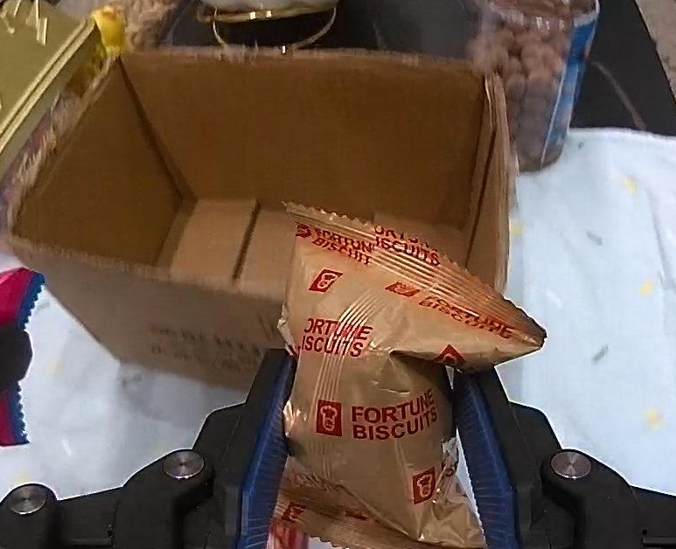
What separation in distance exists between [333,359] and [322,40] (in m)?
0.500

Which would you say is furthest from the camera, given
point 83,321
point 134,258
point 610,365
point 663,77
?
point 663,77

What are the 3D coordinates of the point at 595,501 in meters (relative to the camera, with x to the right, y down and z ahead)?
(0.036, 0.033, 0.066)

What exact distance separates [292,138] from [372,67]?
80 millimetres

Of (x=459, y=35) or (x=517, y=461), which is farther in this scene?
(x=459, y=35)

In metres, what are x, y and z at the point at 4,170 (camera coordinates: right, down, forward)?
(-0.258, -0.072, 0.353)

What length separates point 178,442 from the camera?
0.327 metres

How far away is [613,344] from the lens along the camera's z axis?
0.330 meters

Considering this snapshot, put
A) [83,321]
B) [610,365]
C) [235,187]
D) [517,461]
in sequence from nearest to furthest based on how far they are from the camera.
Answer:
[517,461] < [83,321] < [610,365] < [235,187]

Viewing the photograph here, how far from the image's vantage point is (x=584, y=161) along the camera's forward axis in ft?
1.343

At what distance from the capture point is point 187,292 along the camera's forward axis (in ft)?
0.705

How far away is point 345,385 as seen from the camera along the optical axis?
0.339 feet

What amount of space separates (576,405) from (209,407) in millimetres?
235

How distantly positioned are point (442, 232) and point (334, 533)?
0.939 feet

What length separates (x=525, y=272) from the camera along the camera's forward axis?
36.6 cm

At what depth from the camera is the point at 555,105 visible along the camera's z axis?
35.5cm

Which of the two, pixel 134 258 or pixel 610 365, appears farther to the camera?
pixel 134 258

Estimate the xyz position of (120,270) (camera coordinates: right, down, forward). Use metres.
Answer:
(-0.092, 0.000, 0.215)

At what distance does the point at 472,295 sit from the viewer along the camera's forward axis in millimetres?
107

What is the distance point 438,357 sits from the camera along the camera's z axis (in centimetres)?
10.1

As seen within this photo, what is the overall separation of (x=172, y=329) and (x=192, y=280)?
0.208 ft

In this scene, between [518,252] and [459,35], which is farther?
[459,35]

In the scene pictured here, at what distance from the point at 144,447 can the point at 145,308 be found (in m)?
0.132
